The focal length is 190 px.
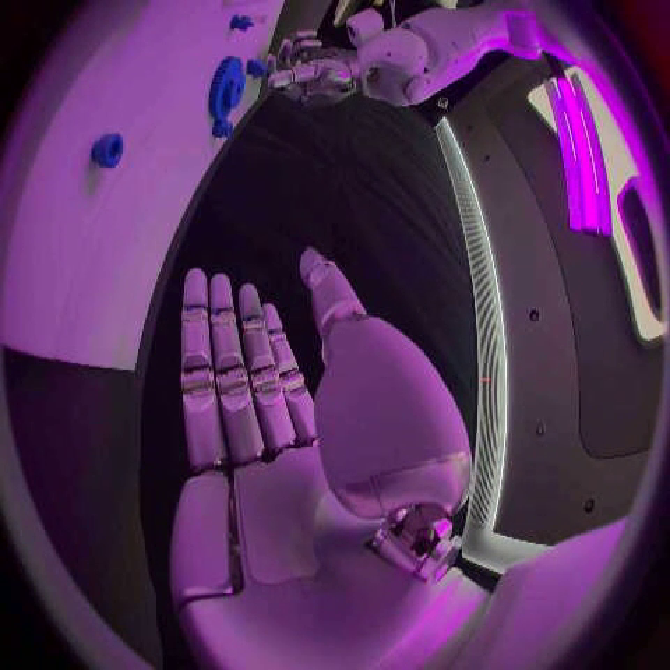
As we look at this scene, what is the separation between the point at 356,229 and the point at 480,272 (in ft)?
3.66

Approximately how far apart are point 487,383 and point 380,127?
165.1 cm

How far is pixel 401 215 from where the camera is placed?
93.4 cm

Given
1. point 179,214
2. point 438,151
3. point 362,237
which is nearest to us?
point 179,214

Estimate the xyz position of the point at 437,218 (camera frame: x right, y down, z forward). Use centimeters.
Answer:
(77.4, -68.4, 114.8)

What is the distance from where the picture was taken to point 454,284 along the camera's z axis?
1.08m

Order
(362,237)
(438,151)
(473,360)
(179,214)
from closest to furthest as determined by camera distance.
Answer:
(179,214) → (362,237) → (473,360) → (438,151)

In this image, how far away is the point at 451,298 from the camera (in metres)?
1.03

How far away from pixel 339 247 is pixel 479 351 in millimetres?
1065

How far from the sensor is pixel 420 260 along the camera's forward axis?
94.4cm

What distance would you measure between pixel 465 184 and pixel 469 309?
109.9 cm

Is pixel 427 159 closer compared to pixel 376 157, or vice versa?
pixel 376 157

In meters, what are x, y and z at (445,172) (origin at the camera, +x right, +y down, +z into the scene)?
(1.221, -1.391, 1.505)

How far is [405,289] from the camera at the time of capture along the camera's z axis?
2.757 feet

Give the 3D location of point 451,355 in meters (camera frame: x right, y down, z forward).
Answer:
(0.679, 0.087, 0.938)

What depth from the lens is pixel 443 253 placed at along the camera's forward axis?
42.68 inches

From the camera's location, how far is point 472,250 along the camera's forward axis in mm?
1227

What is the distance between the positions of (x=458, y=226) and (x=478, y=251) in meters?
0.26

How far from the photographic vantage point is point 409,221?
962mm

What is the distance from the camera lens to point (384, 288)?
779 mm

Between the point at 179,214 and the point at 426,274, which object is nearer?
the point at 179,214

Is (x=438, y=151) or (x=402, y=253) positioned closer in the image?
(x=402, y=253)

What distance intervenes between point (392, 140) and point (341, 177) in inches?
31.94
